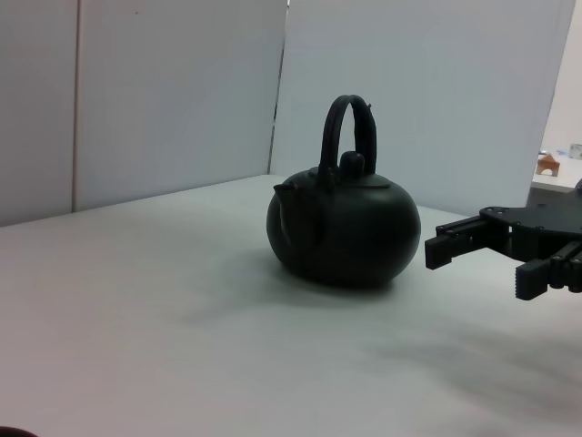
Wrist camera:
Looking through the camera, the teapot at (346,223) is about 429 mm away.
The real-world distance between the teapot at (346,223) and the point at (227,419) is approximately 197 mm.
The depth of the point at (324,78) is 852 mm.
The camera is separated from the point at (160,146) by 674 mm.
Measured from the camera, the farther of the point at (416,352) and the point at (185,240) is the point at (185,240).
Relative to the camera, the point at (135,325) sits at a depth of 358 mm.
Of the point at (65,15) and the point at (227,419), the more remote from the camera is the point at (65,15).
